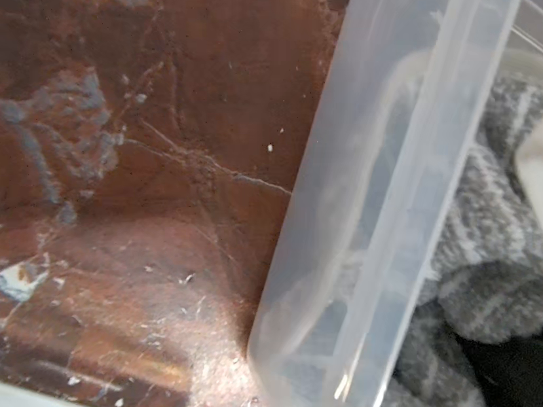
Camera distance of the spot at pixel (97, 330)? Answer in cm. 14 cm
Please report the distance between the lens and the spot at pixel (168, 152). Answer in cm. 13 cm
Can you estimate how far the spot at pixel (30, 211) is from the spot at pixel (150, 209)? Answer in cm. 3 cm
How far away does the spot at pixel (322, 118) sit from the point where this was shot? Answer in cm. 14 cm
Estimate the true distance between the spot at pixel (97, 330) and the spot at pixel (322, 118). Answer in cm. 9 cm
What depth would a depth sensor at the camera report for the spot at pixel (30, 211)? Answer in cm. 12 cm
